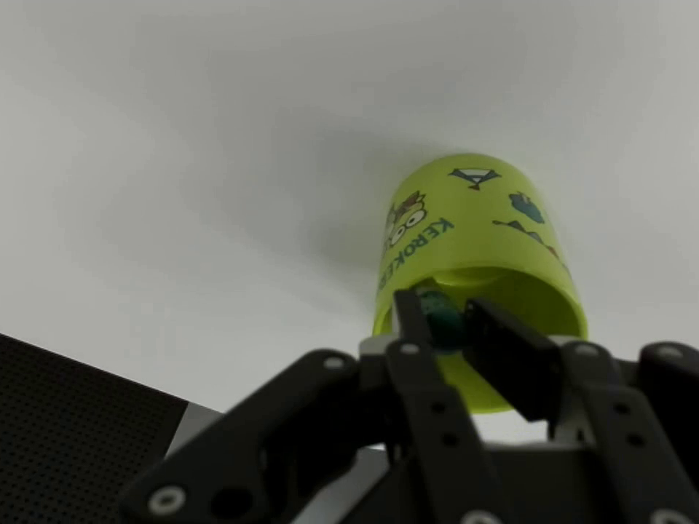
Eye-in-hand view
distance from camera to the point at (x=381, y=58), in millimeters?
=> 243 mm
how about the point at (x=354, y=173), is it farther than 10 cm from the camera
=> Yes
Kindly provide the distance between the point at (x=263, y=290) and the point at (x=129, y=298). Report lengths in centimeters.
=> 9.1 cm
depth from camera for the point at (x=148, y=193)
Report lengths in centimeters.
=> 30.0 cm
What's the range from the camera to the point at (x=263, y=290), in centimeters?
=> 33.4 cm
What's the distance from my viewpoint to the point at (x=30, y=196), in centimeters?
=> 31.0 cm
